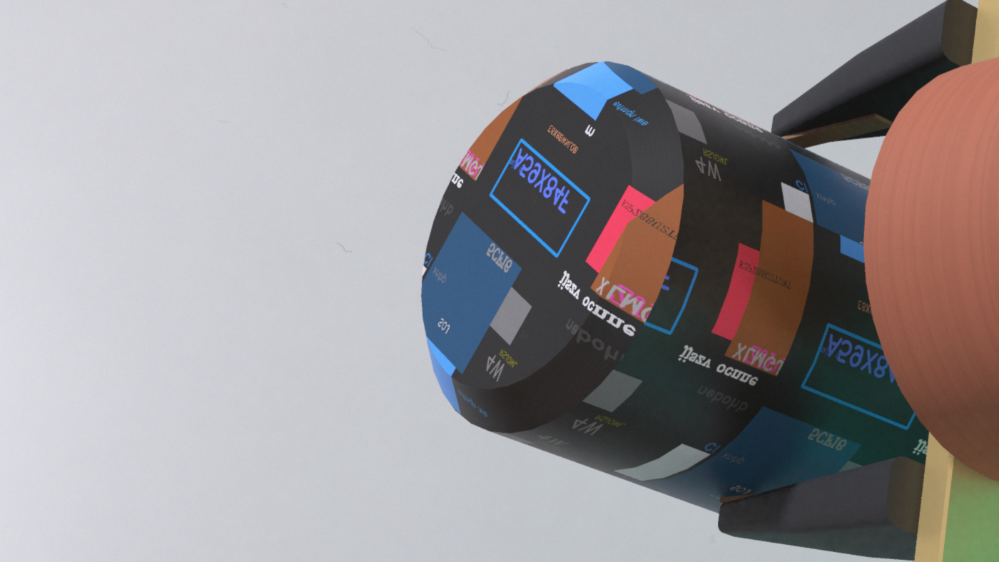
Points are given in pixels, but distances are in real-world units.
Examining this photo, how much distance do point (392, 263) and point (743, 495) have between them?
0.863 m

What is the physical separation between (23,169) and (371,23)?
0.182 m

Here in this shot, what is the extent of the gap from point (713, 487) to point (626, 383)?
0.039 m

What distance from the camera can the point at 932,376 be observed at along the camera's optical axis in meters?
0.447

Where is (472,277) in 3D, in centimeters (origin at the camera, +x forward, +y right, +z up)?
(50.2, -0.5, 0.1)

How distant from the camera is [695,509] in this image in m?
1.318

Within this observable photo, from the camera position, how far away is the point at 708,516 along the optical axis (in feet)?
4.322

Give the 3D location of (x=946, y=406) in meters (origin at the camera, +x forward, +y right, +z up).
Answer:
(0.449, 0.069, -0.020)

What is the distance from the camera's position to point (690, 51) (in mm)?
1408

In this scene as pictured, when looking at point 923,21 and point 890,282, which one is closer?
point 890,282

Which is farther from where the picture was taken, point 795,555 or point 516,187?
point 795,555

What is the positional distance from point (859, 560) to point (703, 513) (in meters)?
0.073

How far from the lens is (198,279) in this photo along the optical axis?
1.357 metres

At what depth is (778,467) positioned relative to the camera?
0.501m

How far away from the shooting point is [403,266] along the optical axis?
1362 mm

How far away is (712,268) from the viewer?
476 millimetres

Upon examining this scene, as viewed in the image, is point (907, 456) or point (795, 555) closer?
point (907, 456)
